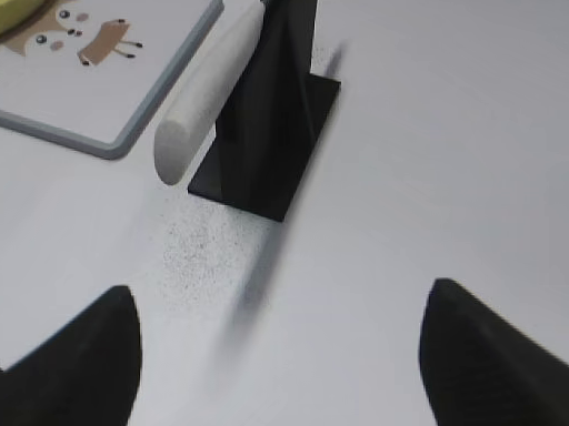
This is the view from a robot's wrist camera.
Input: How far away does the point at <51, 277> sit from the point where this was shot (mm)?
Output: 374 mm
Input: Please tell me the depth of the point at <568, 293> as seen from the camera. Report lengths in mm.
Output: 380 mm
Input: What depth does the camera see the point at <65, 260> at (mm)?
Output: 382 mm
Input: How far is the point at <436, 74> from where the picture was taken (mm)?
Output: 498 mm
